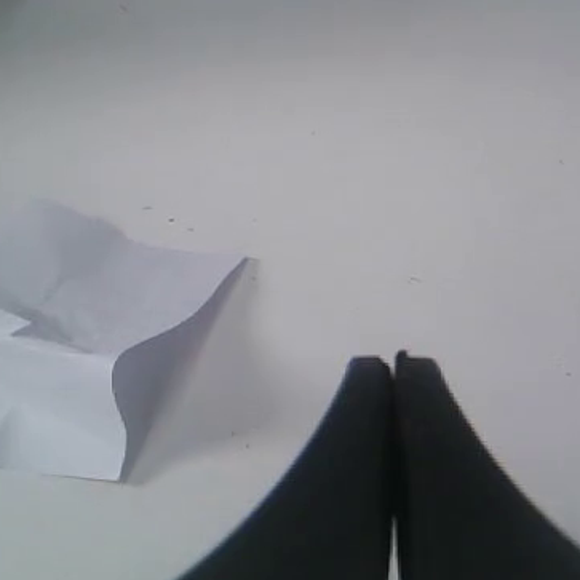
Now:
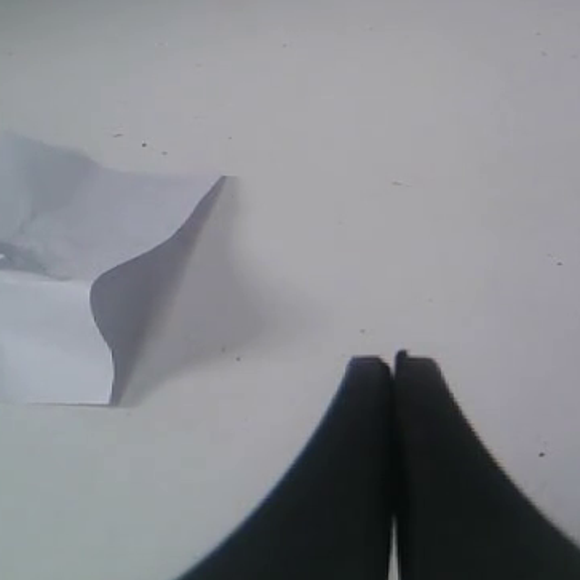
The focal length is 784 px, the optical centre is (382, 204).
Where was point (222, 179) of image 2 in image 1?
[244, 261]
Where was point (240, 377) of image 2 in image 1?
[249, 465]
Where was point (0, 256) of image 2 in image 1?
[27, 323]
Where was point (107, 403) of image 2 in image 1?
[117, 479]
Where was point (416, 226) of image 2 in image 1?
[430, 324]
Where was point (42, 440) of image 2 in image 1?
[49, 513]
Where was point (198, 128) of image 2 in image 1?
[225, 208]
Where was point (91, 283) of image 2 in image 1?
[115, 357]
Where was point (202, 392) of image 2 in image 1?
[210, 477]
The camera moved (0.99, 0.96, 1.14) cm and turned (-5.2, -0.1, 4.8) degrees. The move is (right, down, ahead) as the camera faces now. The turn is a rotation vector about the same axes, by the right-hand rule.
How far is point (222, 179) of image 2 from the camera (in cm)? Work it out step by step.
In image 1: (244, 261)
Lens distortion: small
Corrected for the turn = (244, 261) rotated by (5.2, 0.1, -4.8) degrees = (248, 201)
Shift in x = 248 - 222 = 26 px
Pixels from centre = 248 - 382 = -134 px
Depth = (focal length × move right - pixels from centre × move ahead) / shift = (784 × 0.99 - (-134) × 1.14) / 26 = (776.16 - (-152.76)) / 26 = 928.92 / 26 = 35.7 cm
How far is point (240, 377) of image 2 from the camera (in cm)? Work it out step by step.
In image 1: (249, 465)
Lens distortion: small
Corrected for the turn = (249, 465) rotated by (5.2, 0.1, -4.8) degrees = (273, 398)
Shift in x = 273 - 240 = 33 px
Pixels from centre = 273 - 382 = -109 px
Depth = (focal length × move right - pixels from centre × move ahead) / shift = (784 × 0.99 - (-109) × 1.14) / 33 = (776.16 - (-124.26)) / 33 = 900.42 / 33 = 27.3 cm
